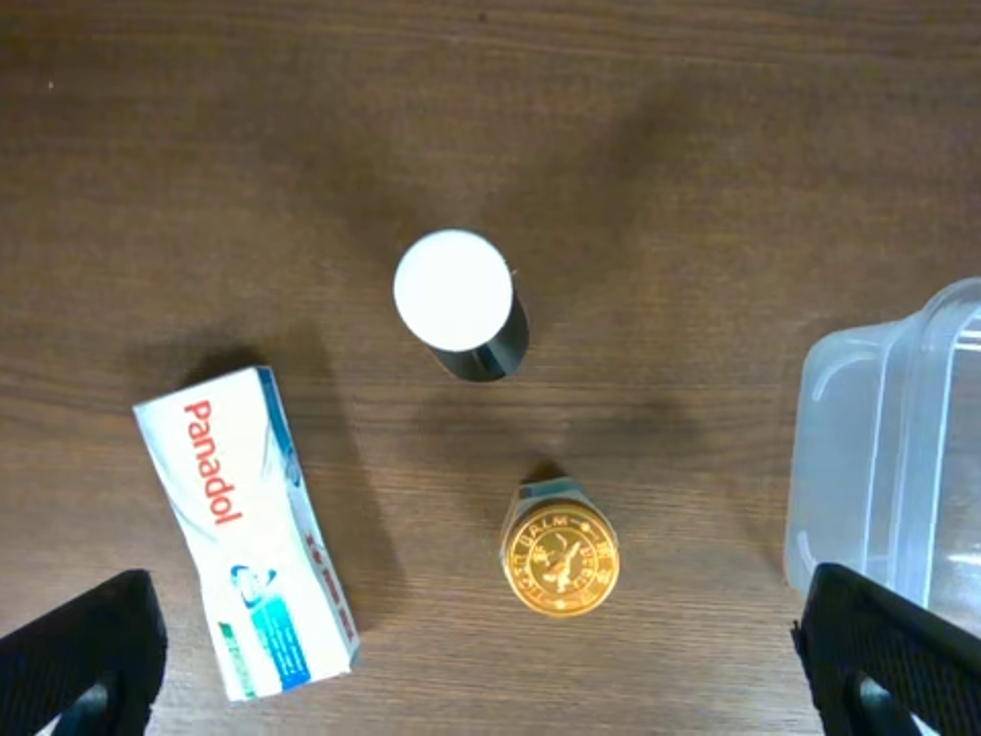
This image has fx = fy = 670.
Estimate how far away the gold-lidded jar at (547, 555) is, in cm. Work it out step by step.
Physical span: about 4.0 cm
Endpoints: (510, 586), (600, 512)
Span in the image = sqrt((600 - 510)^2 + (586 - 512)^2) = 117 px
Distance = focal length * physical span / span in the image = 670 * 4.0 / 117 = 22.9 cm
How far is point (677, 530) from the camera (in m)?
0.276
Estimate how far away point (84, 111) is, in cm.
28.3
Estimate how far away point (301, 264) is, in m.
0.280
